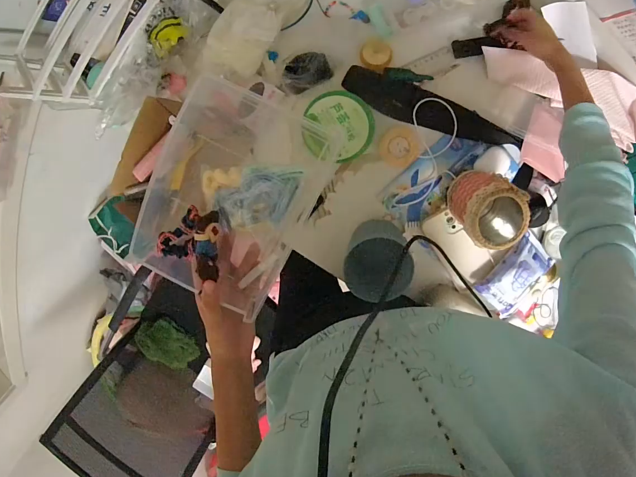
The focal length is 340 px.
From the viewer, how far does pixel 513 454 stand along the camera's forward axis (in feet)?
0.506

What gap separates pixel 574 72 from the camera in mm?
288

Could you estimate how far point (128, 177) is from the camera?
1.340 feet

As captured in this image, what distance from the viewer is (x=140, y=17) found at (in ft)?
1.305

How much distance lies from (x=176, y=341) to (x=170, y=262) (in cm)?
73.4

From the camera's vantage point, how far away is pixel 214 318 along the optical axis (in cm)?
33.9

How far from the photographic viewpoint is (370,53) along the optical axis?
0.430m

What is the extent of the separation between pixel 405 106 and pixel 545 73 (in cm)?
23.5

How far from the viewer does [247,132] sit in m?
0.511

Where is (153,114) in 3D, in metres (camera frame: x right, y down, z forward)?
(-0.206, -0.148, 0.366)

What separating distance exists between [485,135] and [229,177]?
37.3 cm

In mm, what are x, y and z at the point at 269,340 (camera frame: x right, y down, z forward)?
(-140, 280, 913)

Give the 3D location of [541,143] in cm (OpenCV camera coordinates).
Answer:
(33.3, -14.8, 42.4)

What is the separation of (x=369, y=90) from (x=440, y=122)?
0.117m

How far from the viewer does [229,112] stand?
50.8 cm

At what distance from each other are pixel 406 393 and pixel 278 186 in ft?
0.720

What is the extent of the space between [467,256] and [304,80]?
0.380 meters

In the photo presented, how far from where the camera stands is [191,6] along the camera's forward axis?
0.409 metres
